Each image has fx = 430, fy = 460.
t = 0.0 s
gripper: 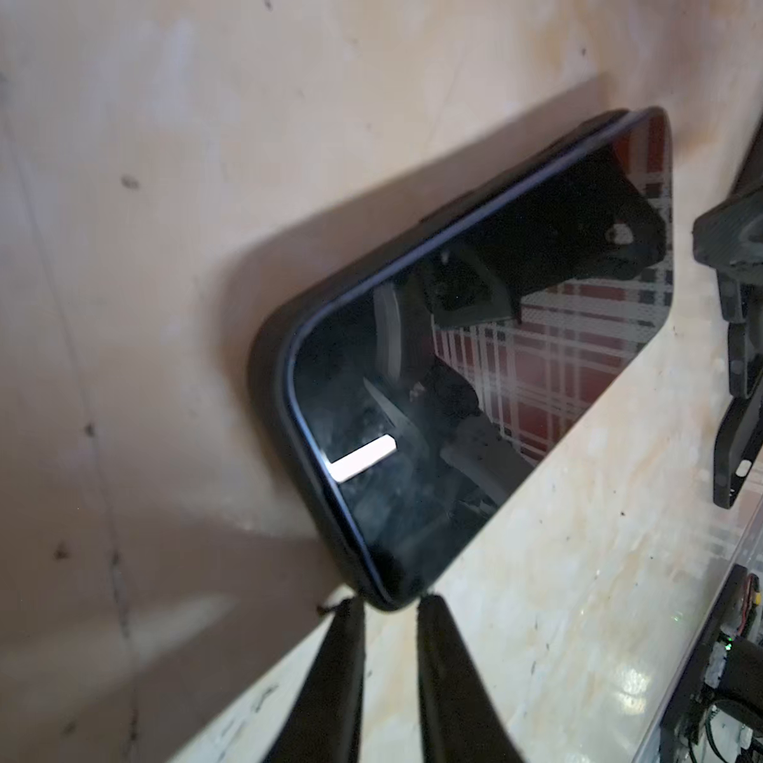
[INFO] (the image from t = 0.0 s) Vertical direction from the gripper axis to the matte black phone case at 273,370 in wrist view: up
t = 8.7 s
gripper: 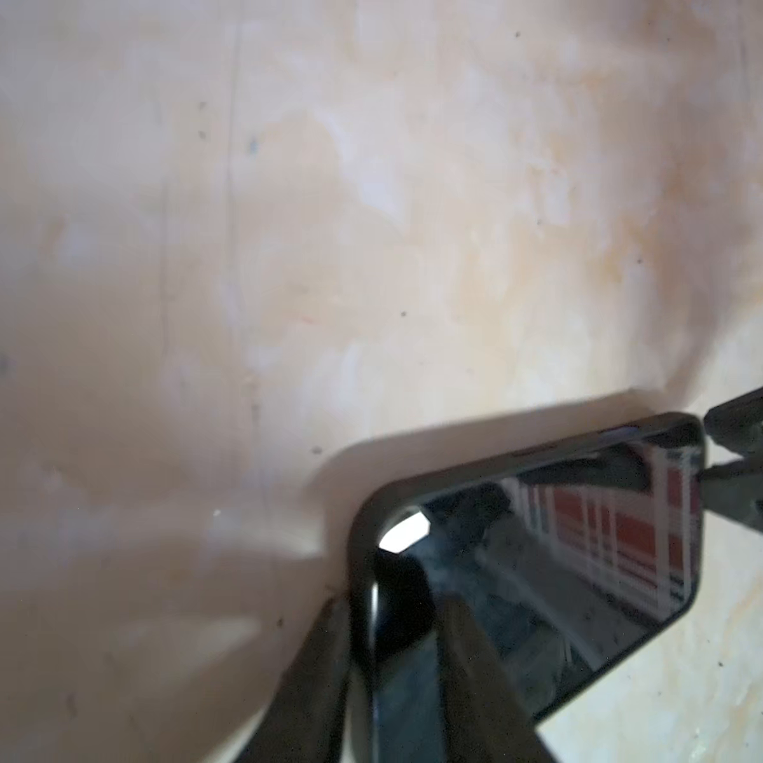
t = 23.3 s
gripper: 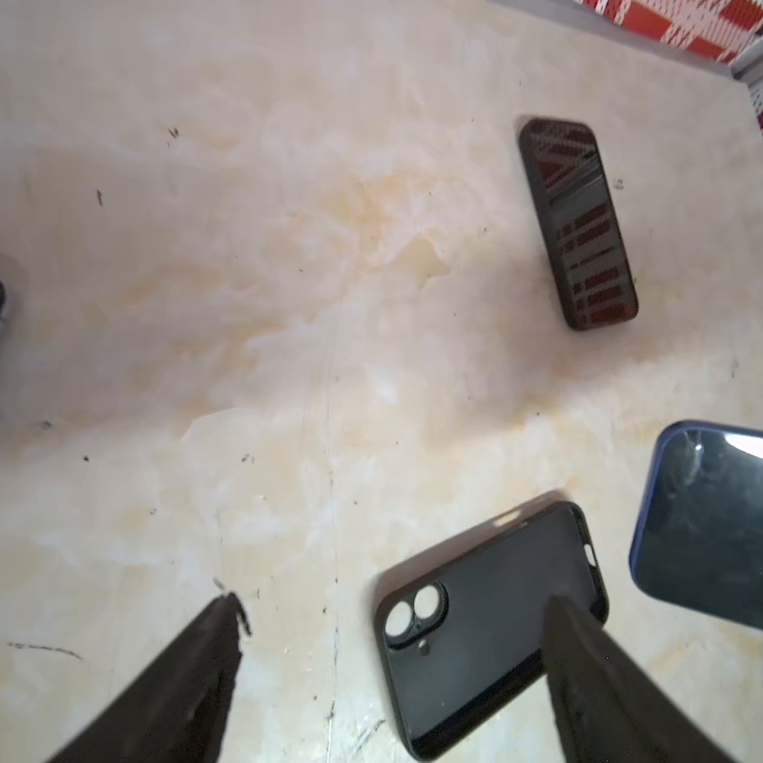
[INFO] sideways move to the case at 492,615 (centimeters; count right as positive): +5.8
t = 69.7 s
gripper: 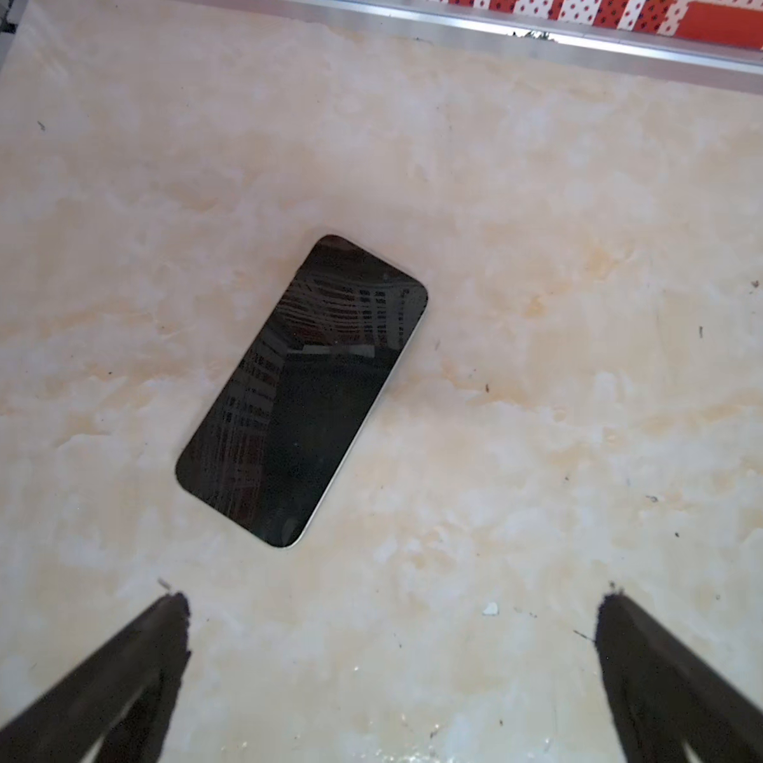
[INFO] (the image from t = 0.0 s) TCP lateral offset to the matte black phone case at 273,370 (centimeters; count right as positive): -1.9
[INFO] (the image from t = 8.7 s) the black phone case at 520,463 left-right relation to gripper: right
